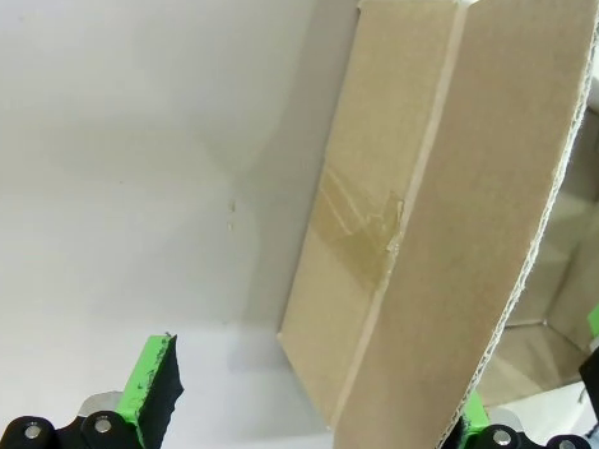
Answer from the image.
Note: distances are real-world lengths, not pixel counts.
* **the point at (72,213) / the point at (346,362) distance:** 18.6 cm.
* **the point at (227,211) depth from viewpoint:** 29.8 cm.
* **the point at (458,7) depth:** 18.1 cm.
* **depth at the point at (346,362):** 24.7 cm.
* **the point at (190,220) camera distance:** 29.2 cm.
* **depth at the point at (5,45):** 20.8 cm.
